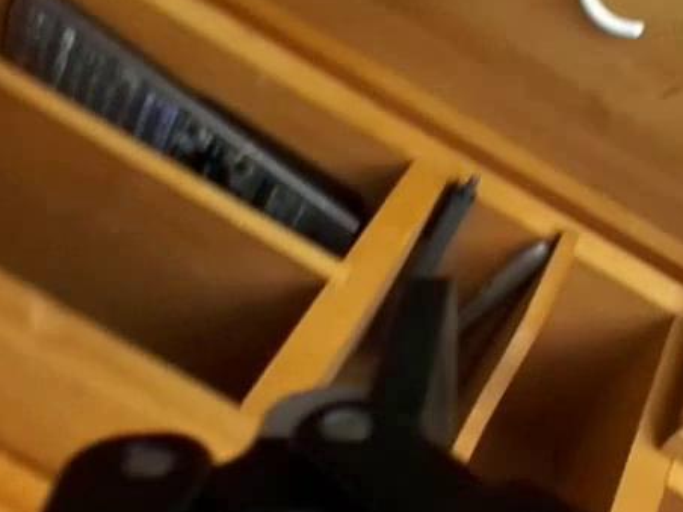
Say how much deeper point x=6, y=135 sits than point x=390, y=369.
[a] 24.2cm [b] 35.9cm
b

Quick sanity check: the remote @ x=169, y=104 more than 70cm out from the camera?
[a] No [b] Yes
a

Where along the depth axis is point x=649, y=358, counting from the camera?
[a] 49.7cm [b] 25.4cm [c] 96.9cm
a

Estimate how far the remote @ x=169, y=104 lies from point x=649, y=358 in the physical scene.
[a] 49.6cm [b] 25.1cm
b

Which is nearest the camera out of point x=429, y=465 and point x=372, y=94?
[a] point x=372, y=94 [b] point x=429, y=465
b

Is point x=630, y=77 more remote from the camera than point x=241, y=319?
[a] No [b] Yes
b

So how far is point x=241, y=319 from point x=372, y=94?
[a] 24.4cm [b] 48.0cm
a

